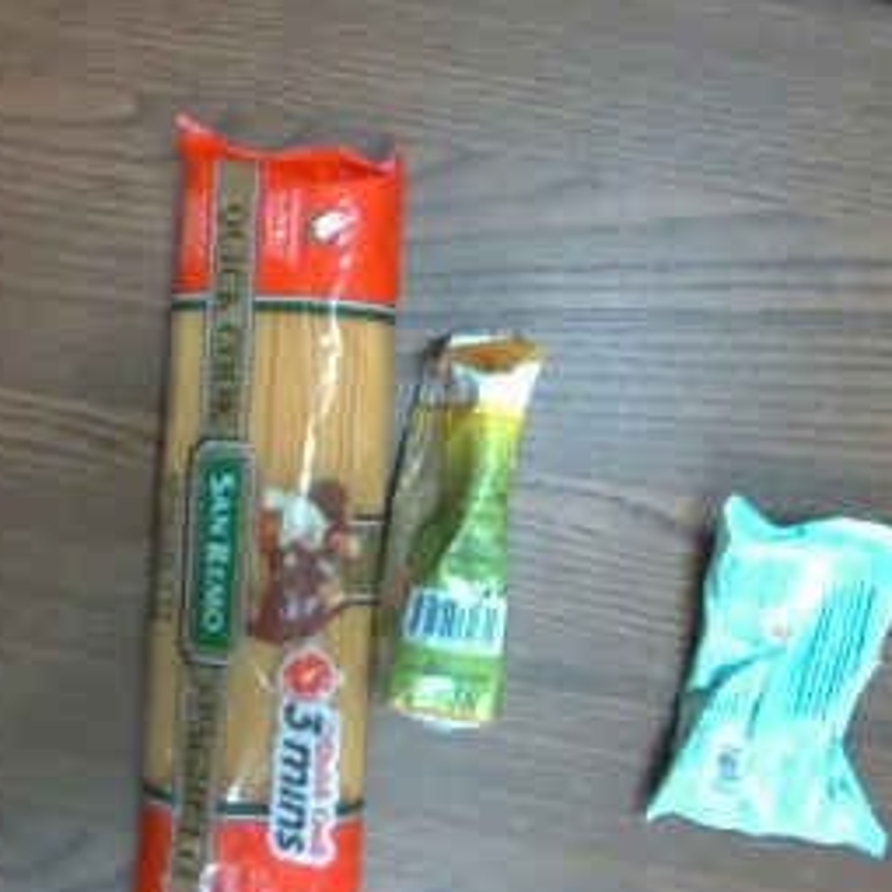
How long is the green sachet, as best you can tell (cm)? 13.8
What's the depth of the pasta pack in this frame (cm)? 40.2
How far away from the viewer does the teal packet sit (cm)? 42.1
